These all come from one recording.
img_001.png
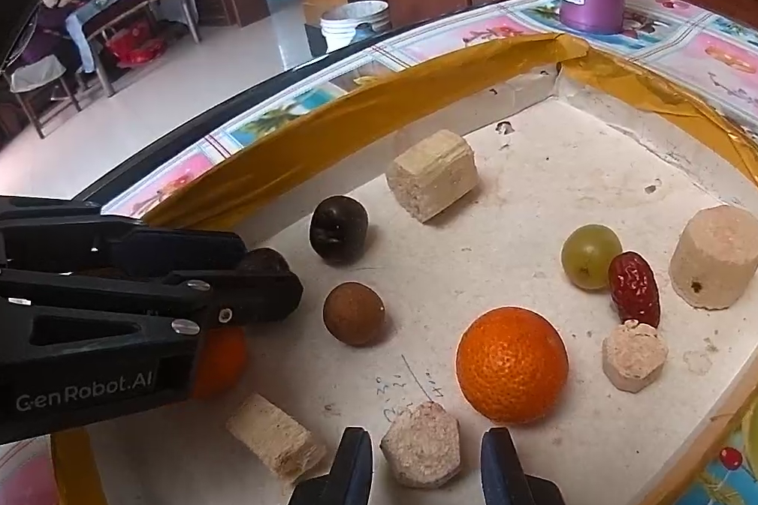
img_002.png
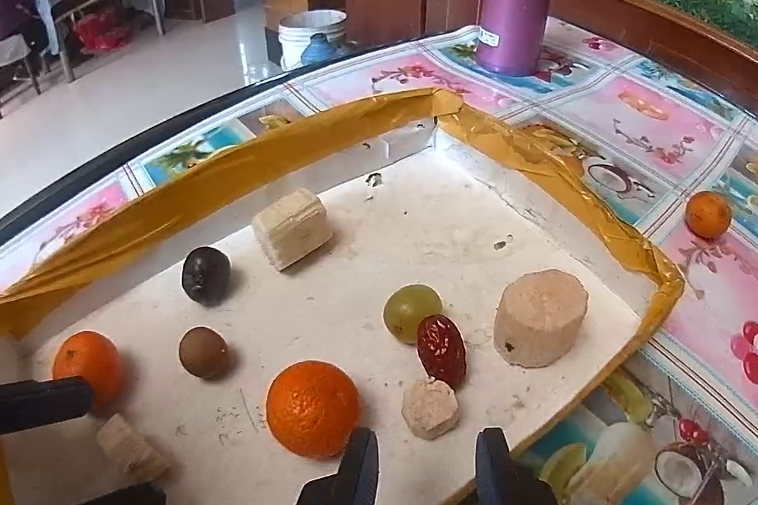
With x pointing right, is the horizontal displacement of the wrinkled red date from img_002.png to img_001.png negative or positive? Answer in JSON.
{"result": "positive"}

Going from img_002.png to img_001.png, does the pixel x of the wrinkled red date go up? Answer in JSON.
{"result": "yes"}

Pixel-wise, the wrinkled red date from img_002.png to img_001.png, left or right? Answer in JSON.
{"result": "right"}

